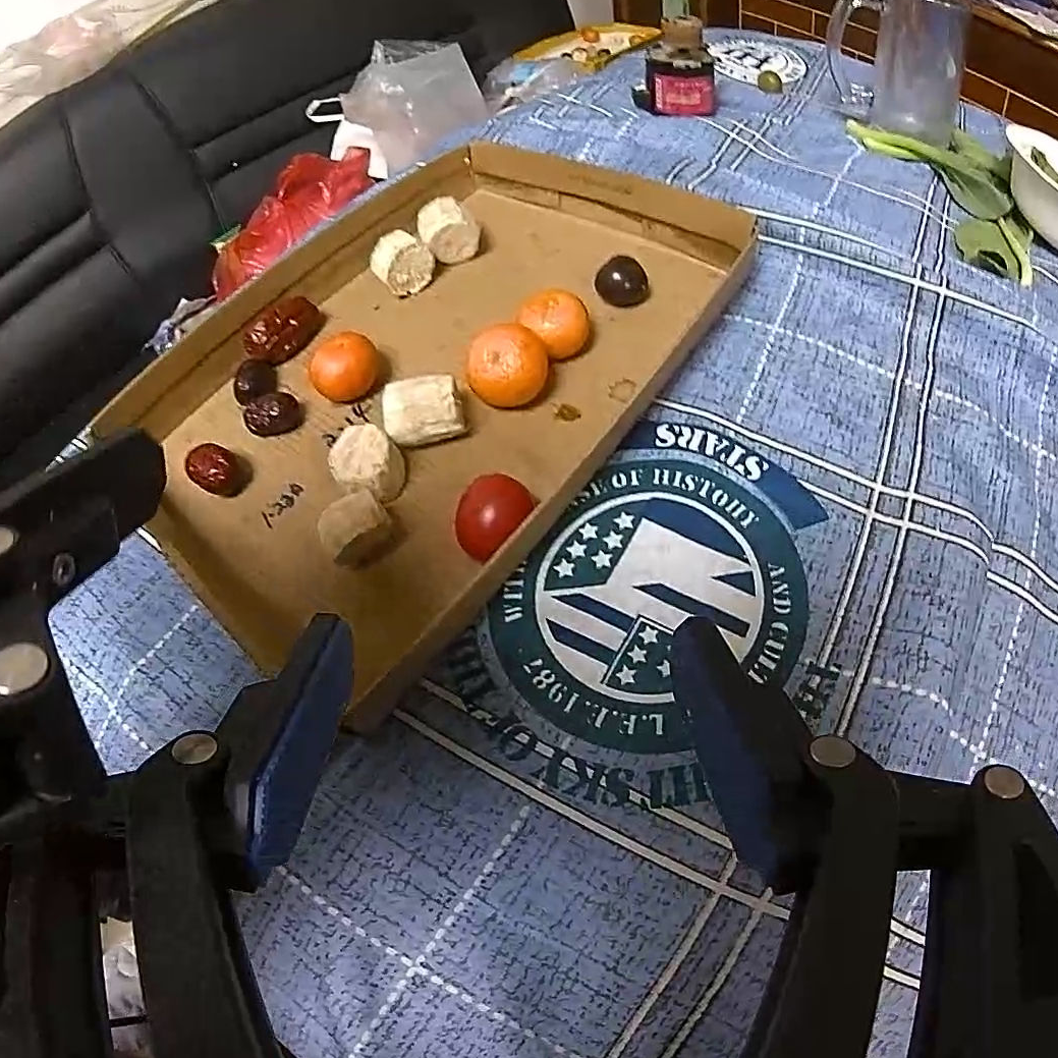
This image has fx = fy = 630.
Which one's further back, the small jar or the tomato located at (493, 505)?
=> The small jar.
How wide does the tomato located at (493, 505) measure?
=> 3.1 centimeters.
From the camera, how far is the date located at (277, 330)?
=> 30.1 centimeters.
